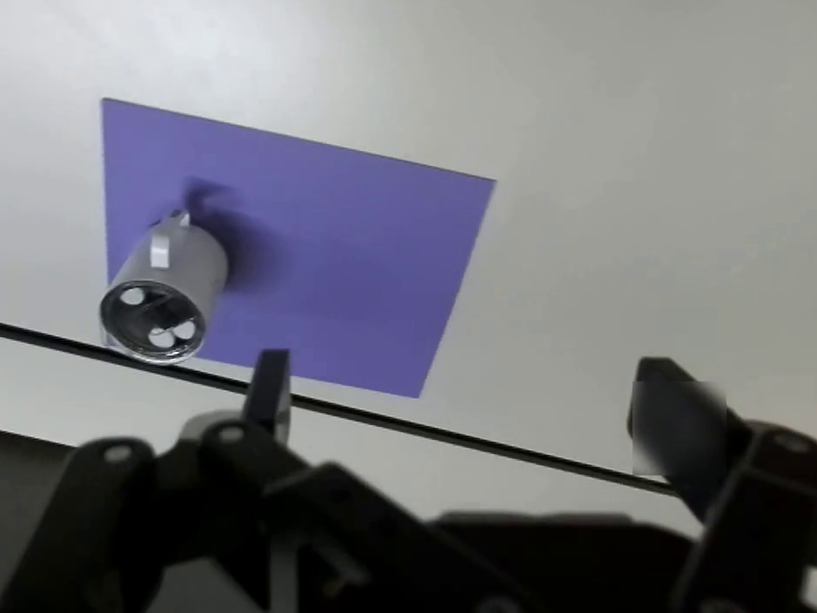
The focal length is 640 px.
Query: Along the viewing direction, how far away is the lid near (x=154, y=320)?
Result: 51.9 cm
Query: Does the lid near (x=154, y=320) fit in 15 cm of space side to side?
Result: yes
